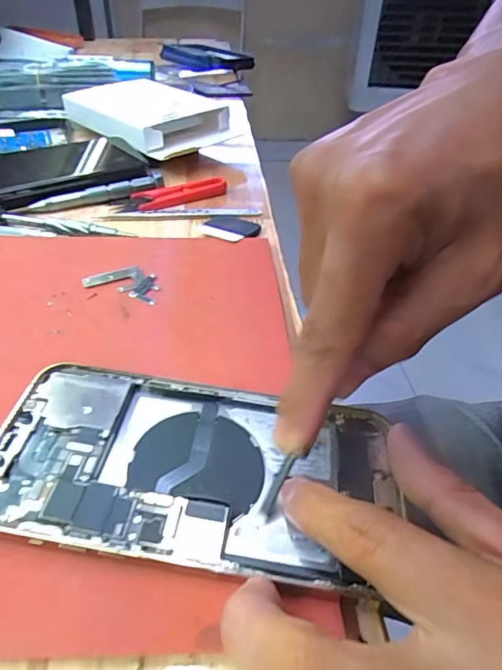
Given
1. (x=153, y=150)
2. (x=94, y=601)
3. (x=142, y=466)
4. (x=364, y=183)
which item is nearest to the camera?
(x=364, y=183)

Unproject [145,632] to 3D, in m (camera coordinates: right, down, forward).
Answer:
(-0.033, 0.093, 0.145)

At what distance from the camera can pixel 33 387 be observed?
201 millimetres

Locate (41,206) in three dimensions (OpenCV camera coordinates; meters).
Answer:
(-0.166, -0.102, 0.349)

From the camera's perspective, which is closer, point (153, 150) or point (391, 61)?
point (153, 150)

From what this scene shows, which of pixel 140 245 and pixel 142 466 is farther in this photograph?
pixel 140 245

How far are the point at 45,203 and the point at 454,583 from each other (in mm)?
356

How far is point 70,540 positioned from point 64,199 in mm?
280

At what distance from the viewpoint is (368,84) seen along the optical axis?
63.93 inches

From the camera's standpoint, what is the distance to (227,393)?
211 mm

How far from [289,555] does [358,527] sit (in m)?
0.04

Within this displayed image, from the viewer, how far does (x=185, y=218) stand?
358 mm

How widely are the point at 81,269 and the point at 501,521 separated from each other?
0.831 ft

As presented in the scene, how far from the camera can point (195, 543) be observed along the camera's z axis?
0.16 meters

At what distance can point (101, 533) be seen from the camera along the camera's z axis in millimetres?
159

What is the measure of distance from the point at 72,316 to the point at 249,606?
0.601 ft

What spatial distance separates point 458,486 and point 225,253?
0.678 ft

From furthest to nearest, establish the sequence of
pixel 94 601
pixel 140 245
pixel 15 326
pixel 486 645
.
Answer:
pixel 140 245 → pixel 15 326 → pixel 94 601 → pixel 486 645

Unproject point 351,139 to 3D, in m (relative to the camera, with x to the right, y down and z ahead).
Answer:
(0.034, -0.067, 0.155)

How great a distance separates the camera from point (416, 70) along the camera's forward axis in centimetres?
158.0

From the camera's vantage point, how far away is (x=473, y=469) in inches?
13.27

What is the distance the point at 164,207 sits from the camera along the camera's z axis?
36.4 cm

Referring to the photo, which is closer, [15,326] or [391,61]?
[15,326]
